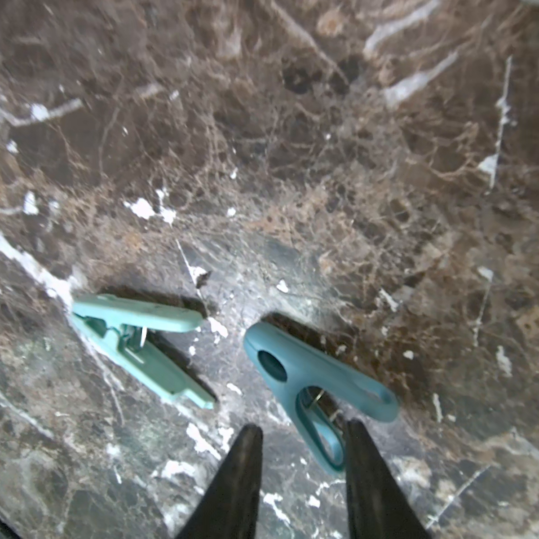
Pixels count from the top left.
If someone looked at this image through the back of the sheet, on which side of the pale teal clothespin near (137, 345) would they see the dark teal clothespin near (315, 373), right or left? Answer: left
Which half of the frame is the better place to drop a tool that must not touch the pale teal clothespin near (137, 345), left or right? Answer: right
